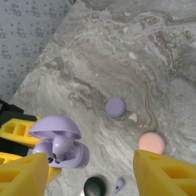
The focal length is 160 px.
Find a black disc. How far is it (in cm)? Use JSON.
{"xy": [94, 188], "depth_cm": 32.7}
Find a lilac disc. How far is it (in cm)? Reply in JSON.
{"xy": [115, 107], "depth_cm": 37.8}
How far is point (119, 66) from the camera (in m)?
0.448
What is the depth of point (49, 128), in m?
0.114
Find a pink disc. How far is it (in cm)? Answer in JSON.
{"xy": [151, 143], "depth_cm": 30.5}
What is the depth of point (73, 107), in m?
0.478
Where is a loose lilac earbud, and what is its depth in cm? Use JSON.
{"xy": [119, 185], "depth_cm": 31.8}
